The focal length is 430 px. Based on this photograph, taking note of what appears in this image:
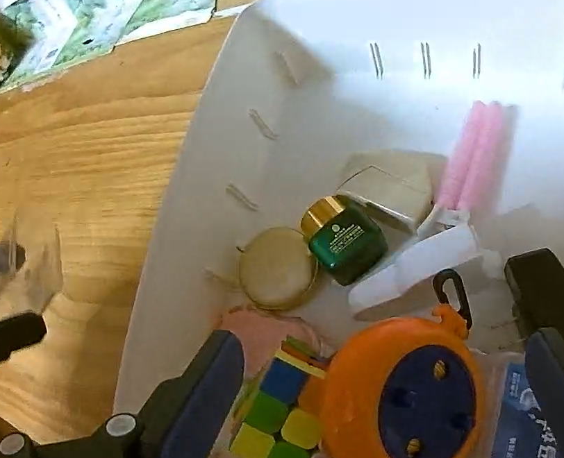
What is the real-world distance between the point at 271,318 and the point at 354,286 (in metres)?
0.056

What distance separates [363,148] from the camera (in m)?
0.301

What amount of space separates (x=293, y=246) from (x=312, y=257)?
0.050ft

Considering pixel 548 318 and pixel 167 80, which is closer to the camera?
pixel 548 318

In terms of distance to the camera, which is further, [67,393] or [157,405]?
[67,393]

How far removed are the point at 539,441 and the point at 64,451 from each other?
19.2 cm

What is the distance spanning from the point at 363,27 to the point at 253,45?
0.080m

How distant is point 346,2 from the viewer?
0.262 metres

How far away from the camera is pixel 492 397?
171 mm

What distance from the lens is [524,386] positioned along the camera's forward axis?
0.167 m

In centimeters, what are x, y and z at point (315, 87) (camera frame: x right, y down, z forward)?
(2.4, -11.5, 33.7)

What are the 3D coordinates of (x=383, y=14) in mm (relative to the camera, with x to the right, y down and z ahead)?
(63, -147, 263)

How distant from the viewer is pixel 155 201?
1.196ft

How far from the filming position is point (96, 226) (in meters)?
0.384

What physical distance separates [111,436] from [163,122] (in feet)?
1.183

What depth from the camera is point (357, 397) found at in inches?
5.98

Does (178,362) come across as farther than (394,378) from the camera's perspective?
Yes

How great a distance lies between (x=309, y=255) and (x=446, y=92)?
0.518 ft

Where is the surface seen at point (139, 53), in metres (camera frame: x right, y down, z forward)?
(-0.182, -0.205, 0.471)

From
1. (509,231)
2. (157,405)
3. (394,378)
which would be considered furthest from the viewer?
(509,231)

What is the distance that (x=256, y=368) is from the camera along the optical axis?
9.98 inches

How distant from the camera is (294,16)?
28.6cm

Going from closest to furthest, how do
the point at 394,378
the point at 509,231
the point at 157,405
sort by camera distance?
the point at 157,405 < the point at 394,378 < the point at 509,231
